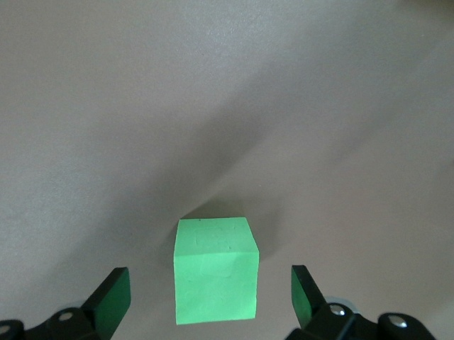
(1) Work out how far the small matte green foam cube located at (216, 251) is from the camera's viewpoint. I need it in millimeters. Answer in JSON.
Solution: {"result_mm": 197}
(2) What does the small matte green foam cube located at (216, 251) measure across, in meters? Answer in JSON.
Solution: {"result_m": 0.06}
